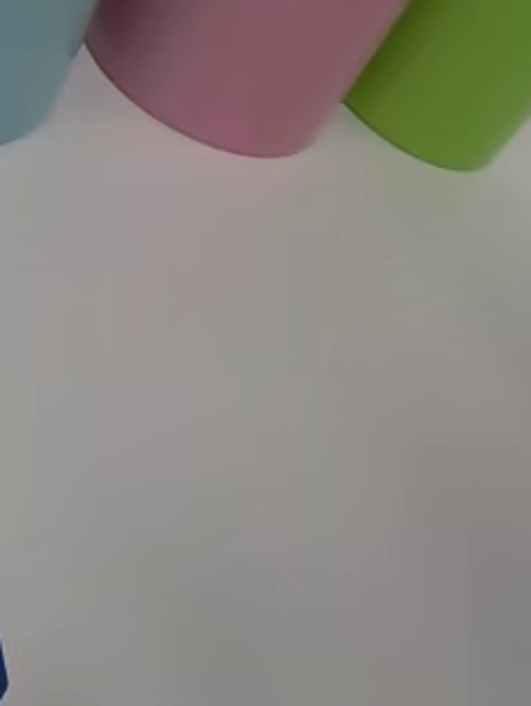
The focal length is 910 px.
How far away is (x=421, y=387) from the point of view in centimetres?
40.6

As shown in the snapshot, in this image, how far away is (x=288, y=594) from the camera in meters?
0.30

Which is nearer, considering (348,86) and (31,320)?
(31,320)

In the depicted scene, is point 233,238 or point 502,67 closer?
point 233,238

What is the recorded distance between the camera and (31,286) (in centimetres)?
34.5

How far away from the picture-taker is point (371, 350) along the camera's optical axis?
16.05 inches

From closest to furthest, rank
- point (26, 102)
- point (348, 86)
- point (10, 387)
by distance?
point (10, 387)
point (26, 102)
point (348, 86)

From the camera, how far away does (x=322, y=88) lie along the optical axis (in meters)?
0.46

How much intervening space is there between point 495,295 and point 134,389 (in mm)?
238

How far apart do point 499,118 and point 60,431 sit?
36.3 centimetres

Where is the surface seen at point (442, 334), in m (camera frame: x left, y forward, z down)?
(-0.088, 0.442, -0.009)

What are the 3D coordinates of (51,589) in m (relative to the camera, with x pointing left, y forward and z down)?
(0.062, 0.267, 0.069)

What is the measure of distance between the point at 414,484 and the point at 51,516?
0.15 meters

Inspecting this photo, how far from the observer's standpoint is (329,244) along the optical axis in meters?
0.45

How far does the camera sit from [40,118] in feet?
1.34

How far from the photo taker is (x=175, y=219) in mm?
409

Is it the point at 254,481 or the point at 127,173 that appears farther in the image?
the point at 127,173

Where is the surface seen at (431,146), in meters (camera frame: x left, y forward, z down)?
(-0.102, 0.554, -0.127)

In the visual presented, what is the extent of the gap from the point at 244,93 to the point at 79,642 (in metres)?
0.28

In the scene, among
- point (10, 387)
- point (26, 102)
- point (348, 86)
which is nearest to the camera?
point (10, 387)

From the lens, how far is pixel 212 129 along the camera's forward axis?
1.502 ft

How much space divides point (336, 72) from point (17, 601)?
304 millimetres

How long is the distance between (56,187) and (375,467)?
177 millimetres
